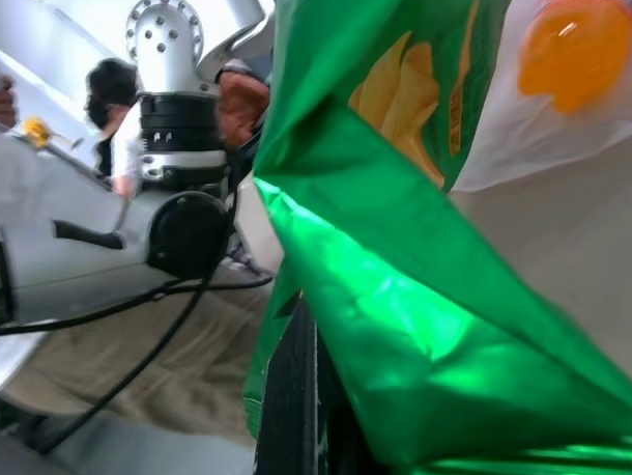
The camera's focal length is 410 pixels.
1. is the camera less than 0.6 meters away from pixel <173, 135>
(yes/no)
yes
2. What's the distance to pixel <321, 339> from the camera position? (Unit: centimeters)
roughly 6.5 centimeters
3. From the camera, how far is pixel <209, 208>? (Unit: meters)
roughly 0.312 meters
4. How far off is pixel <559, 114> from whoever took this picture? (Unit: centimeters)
roughly 25.6 centimeters
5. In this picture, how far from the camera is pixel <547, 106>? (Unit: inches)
roughly 10.5 inches
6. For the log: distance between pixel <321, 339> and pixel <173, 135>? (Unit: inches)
roughly 11.1 inches
